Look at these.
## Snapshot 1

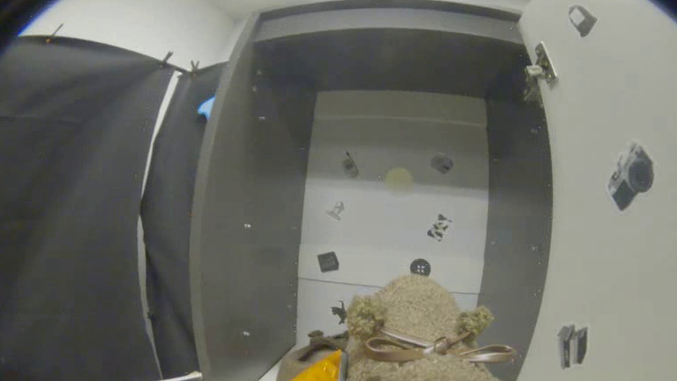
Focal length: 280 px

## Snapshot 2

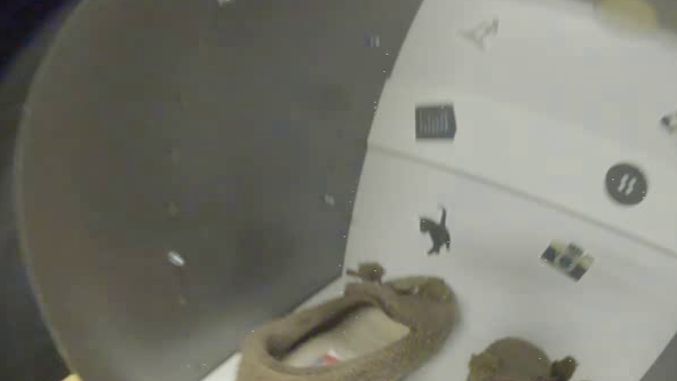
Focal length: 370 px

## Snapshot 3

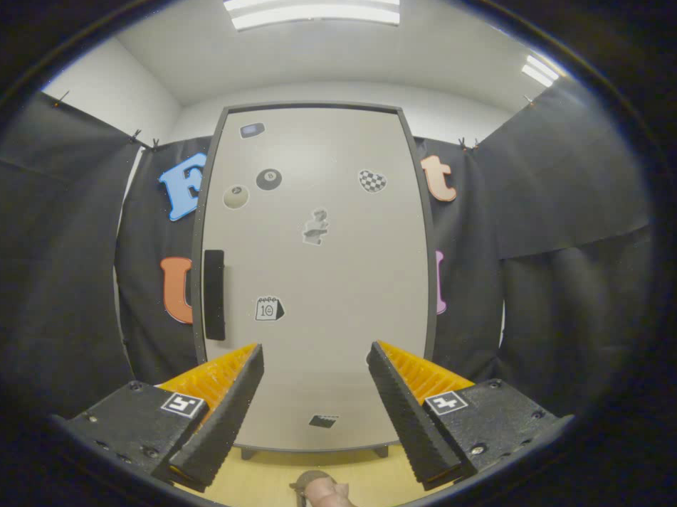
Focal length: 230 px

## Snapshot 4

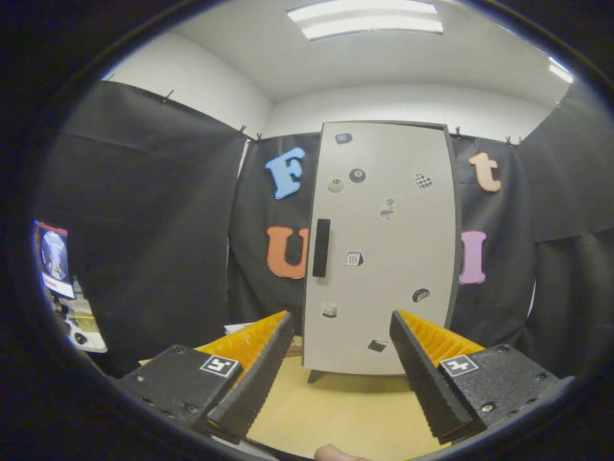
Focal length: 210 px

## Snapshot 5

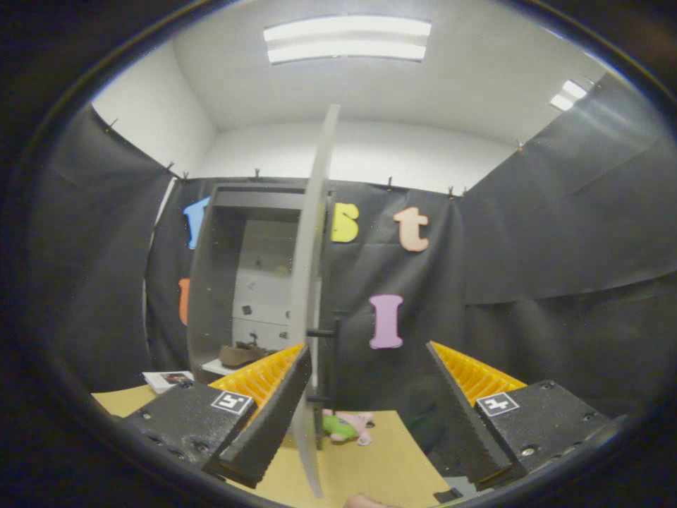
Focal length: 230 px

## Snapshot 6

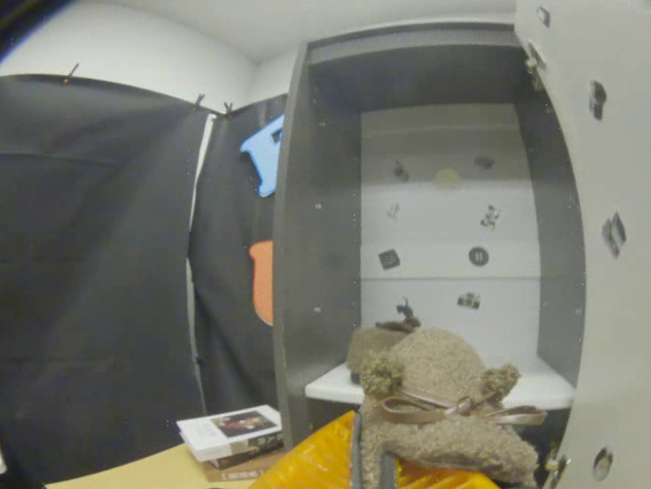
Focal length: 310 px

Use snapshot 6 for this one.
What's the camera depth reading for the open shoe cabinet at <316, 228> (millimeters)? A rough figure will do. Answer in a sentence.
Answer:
The open shoe cabinet at <316, 228> has a depth from the camera of 462 mm.
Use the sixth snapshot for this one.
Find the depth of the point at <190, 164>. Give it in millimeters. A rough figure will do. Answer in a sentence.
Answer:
The point at <190, 164> appears at a camera distance of 1164 mm.
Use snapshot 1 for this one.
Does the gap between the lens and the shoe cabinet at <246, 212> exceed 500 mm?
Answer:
No
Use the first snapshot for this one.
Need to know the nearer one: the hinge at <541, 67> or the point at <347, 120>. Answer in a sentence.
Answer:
Of the two, the hinge at <541, 67> and the point at <347, 120>, the one nearest the camera is the hinge at <541, 67>.
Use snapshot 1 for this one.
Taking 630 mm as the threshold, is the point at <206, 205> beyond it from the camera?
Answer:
No
